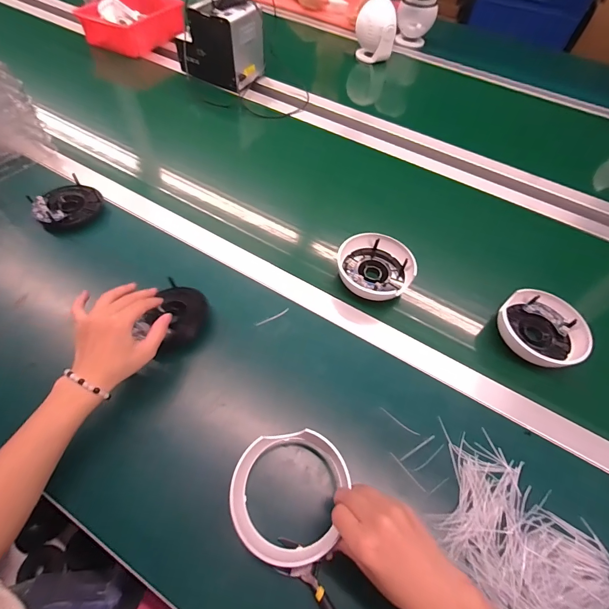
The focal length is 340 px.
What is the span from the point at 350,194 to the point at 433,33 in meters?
1.870

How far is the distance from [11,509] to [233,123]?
92.5cm

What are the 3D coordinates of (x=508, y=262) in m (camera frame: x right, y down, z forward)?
(0.524, -0.108, 0.863)

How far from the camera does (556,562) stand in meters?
0.346

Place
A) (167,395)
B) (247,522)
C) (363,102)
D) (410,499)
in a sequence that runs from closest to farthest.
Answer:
1. (247,522)
2. (410,499)
3. (167,395)
4. (363,102)

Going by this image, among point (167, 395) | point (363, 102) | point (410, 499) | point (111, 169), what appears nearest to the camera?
point (410, 499)

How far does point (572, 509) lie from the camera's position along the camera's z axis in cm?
38.0

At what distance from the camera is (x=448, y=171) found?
85.3 centimetres

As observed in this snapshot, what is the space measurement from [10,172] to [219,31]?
523 millimetres

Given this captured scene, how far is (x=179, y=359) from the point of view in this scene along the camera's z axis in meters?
0.436

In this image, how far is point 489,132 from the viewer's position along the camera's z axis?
3.707 feet

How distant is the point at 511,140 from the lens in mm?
1089

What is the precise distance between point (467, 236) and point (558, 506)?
69.9 cm

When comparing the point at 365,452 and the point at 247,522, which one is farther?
the point at 365,452

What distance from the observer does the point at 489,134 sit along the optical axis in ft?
3.724

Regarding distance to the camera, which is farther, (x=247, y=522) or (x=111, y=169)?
(x=111, y=169)

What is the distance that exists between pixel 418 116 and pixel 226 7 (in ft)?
2.508

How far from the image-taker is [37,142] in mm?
640

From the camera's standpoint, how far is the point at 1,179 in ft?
1.999

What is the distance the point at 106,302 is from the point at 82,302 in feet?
0.104

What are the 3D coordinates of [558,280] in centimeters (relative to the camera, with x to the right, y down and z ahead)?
(60.5, -5.7, 79.9)

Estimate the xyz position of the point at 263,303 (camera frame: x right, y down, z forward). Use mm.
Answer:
(-59, -1, 489)

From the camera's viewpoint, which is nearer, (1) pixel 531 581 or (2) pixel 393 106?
(1) pixel 531 581
